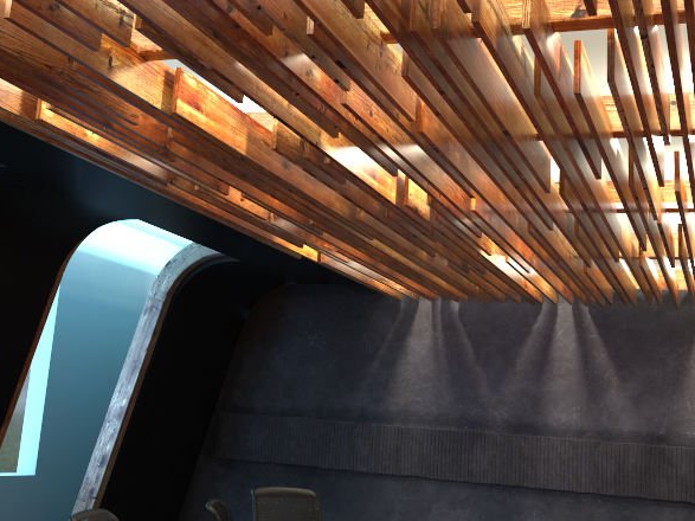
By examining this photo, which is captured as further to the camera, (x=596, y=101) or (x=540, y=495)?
(x=540, y=495)

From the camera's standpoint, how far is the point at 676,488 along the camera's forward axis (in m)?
9.13

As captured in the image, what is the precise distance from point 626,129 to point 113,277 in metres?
7.36

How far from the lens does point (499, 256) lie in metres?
7.85

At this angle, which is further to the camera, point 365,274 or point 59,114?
point 365,274

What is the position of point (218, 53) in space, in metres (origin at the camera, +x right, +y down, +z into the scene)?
(-0.48, -0.76, 3.77)

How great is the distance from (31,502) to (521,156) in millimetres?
6516

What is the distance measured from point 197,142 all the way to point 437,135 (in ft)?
3.73

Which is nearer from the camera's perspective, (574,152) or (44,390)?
(574,152)

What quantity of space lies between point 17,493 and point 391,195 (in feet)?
17.2

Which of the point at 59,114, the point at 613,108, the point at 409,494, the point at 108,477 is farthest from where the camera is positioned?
the point at 409,494

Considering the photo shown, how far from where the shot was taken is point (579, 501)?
30.8 feet

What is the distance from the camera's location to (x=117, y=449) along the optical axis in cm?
922

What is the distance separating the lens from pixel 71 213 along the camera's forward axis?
23.8 feet

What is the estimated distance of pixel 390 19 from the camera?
3227mm

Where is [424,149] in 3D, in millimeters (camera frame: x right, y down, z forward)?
(346, -501, 4676)

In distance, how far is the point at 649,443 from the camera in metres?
9.28

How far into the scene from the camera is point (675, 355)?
9328 millimetres

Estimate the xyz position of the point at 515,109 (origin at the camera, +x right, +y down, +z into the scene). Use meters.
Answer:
(0.72, -0.65, 4.47)

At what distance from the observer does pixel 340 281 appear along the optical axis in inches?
401

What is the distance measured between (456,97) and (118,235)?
7.21 meters

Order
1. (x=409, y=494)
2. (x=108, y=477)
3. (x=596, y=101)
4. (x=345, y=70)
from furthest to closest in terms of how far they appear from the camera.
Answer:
(x=409, y=494) → (x=108, y=477) → (x=596, y=101) → (x=345, y=70)

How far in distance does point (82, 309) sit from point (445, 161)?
6142 millimetres
